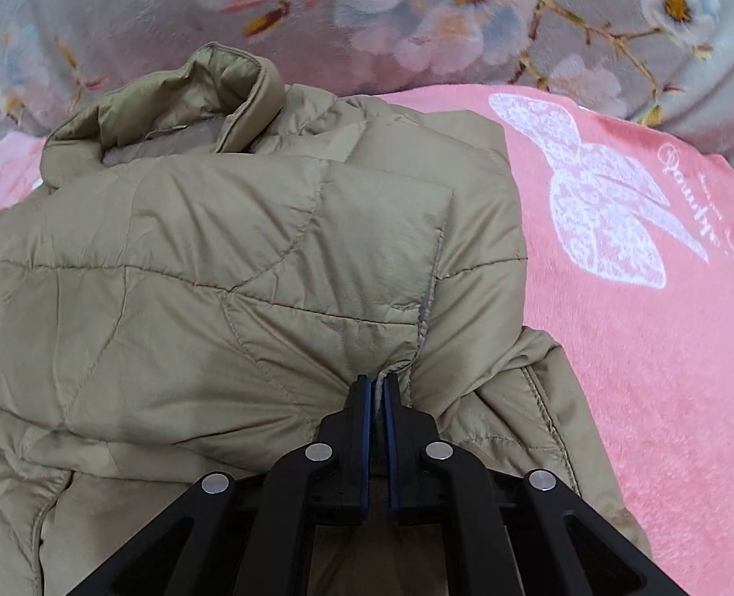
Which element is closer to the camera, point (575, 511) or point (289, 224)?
point (575, 511)

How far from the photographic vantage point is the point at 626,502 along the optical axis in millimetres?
87

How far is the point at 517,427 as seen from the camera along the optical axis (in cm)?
9.5

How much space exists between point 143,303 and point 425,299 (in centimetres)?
10.4

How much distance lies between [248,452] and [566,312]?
156mm

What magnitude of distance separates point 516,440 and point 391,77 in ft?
1.22

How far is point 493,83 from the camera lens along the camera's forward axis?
330mm

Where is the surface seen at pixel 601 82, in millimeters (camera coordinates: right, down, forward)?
(300, -284, 280)

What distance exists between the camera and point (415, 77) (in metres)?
0.32

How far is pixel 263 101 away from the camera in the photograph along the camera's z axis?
165mm

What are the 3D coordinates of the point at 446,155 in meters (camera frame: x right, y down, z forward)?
(0.037, -0.067, 0.142)

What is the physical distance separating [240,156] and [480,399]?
0.14 metres

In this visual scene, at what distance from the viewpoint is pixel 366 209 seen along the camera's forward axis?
11.6 centimetres

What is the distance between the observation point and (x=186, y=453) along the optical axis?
9.3 cm

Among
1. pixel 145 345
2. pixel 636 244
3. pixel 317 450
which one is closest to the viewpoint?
pixel 317 450

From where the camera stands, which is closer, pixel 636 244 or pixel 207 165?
pixel 207 165

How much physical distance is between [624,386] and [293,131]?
9.44 inches

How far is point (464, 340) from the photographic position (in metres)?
0.10

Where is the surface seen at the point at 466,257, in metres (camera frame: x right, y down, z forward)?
(0.037, -0.015, 0.118)

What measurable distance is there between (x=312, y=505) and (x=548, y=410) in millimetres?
85

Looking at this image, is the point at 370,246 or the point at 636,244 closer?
the point at 370,246

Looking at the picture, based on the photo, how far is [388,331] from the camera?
0.11m

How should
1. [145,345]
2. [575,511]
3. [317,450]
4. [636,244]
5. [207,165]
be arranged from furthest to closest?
[636,244], [207,165], [145,345], [317,450], [575,511]
